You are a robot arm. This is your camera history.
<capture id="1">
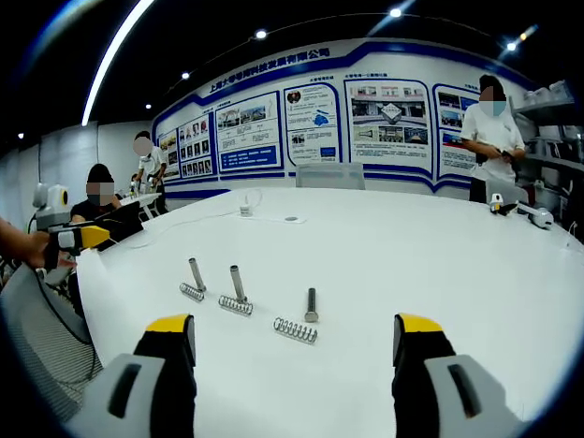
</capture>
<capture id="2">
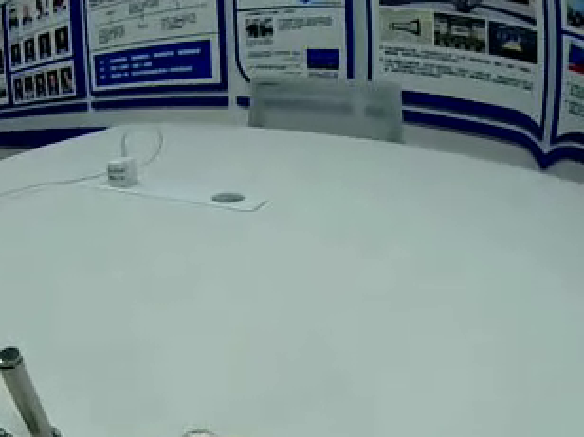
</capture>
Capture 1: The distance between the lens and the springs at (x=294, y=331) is 0.7 feet.
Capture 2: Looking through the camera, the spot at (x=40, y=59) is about 8.9 feet away.
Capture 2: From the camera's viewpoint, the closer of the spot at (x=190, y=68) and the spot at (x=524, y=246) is the spot at (x=524, y=246).
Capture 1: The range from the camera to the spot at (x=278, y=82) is 6.9 feet.
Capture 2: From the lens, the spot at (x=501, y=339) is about 0.8 feet away.
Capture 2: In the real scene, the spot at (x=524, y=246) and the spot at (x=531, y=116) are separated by 5.7 feet, point to point.
